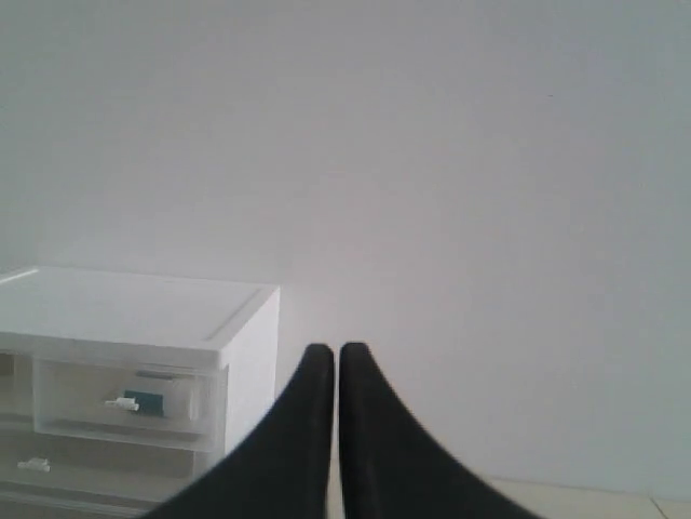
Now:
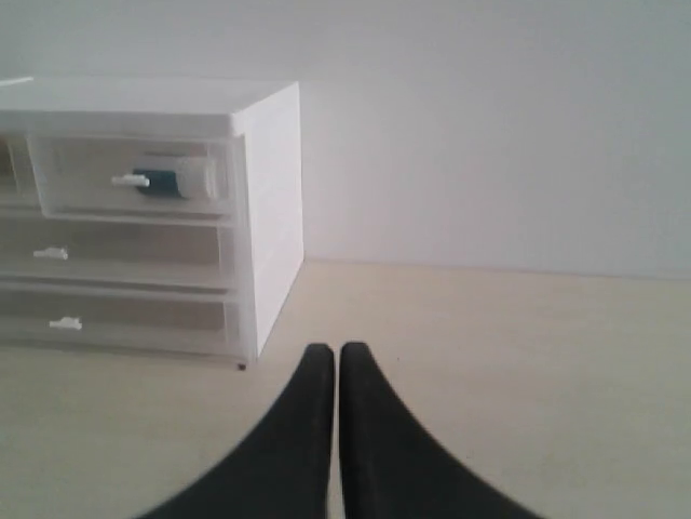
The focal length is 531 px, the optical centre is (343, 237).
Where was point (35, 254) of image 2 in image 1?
[19, 465]
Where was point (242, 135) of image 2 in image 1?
[227, 365]
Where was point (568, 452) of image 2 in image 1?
out of view
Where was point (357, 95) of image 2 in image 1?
[331, 302]
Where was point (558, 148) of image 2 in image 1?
[508, 358]
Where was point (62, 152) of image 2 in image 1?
[62, 374]
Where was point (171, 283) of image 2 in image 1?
[143, 497]
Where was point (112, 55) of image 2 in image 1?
[114, 256]
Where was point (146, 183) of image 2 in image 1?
[135, 407]
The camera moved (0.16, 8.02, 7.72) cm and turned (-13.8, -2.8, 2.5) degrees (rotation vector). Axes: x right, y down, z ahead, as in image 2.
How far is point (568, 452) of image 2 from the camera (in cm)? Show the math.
In image 1: out of view, so can't triangulate
Estimated depth ≈ 39.8 cm
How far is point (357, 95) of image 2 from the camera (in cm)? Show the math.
In image 1: (331, 302)
Lens distortion: small
With the camera's turn undone = (331, 302) rotated by (13.8, 2.8, -2.5) degrees = (357, 173)
Disparity in y = 173 − 95 = 78 px
Pixels from centre = 173 − 237 = -64 px
Depth = (focal length × move down − pixels from centre × move ahead) / disparity = (531 × 8.02 − (-64) × 7.72) / 78 = (4258.62 − (-494.08)) / 78 = 4752.7 / 78 = 60.9 cm
